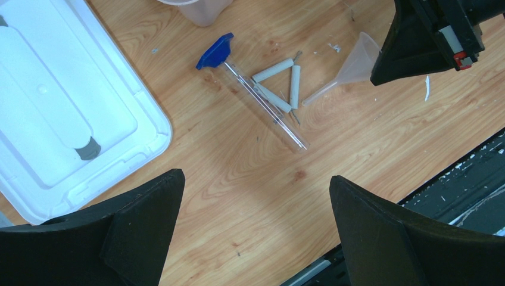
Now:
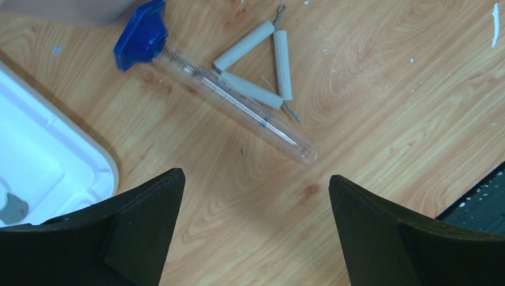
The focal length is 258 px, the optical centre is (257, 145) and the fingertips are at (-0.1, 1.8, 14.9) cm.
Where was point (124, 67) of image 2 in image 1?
[200, 67]
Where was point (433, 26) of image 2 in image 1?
[389, 81]
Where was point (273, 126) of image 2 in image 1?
[283, 123]
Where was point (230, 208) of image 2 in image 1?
[241, 178]
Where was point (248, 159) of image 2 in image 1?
[261, 144]
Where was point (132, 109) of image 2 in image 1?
[192, 96]
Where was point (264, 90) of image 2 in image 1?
[281, 99]
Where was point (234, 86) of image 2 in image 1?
[263, 93]
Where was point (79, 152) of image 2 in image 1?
[149, 117]
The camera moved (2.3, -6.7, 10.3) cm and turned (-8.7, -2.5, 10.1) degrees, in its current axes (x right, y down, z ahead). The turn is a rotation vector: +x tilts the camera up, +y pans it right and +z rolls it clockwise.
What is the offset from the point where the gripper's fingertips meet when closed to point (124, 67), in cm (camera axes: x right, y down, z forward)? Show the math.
Same point in image 1: (200, 67)
Lens distortion: small
Corrected for the turn = (200, 67) rotated by (8.7, 2.5, -10.1) degrees = (192, 34)
Disparity in x = 192 - 124 = 68 px
Pixels from centre = 192 - 257 = -65 px
Depth = (focal length · move right - pixels from centre · move ahead) / disparity = (258 · 2.3 - (-65) · 10.3) / 68 = (593.4 - (-669.5)) / 68 = 1262.9 / 68 = 18.6 cm
Right of the camera = (x - centre x) · depth / focal length = (124 - 257) · 18.6 / 258 = -9.6 cm
Down from the camera = (y - centre y) · depth / focal length = (67 - 145) · 18.6 / 258 = -5.6 cm
From the fingertips = (right, down, depth) - fingertips = (-9.6, -5.6, 18.6) - (-0.1, 1.8, 14.9) = (-9.5, -7.4, 3.7) cm
Between the fingers? no
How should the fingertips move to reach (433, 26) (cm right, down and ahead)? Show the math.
Same point in image 1: (389, 81)
Lens distortion: small
Corrected for the turn = (389, 81) rotated by (8.7, 2.5, -10.1) degrees = (394, 10)
Disparity in x = 394 - 433 = -39 px
Pixels from centre = 394 - 257 = 137 px
Depth = (focal length · move right - pixels from centre · move ahead) / disparity = (258 · 2.3 - 137 · 10.3) / (-39) = (593.4 - 1411.1) / (-39) = -817.7 / (-39) = 21.0 cm
Right of the camera ≈ 14.6 cm
Down from the camera ≈ -9.8 cm
From the fingertips = (right, down, depth) - fingertips = (14.6, -9.8, 21.0) - (-0.1, 1.8, 14.9) = (14.7, -11.6, 6.1) cm
Between the fingers? no
